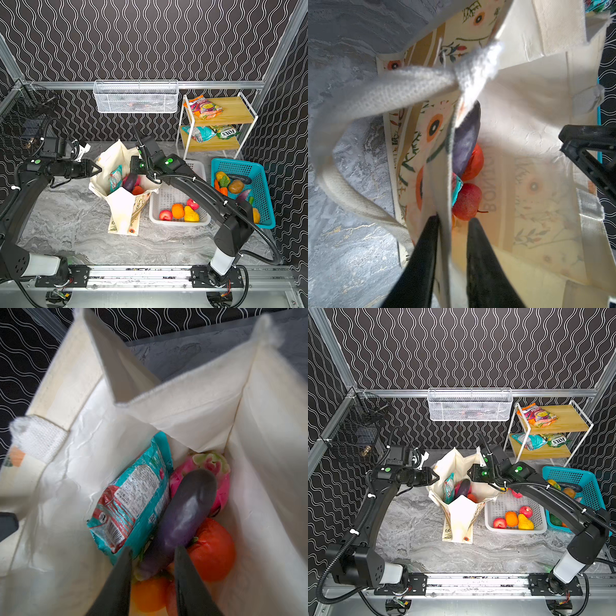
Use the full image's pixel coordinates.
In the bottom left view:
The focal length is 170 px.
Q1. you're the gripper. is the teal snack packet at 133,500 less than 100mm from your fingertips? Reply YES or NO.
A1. NO.

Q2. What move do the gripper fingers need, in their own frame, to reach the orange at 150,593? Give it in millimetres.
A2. 3mm left / 190mm down / 79mm forward.

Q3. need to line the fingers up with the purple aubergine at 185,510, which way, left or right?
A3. Right.

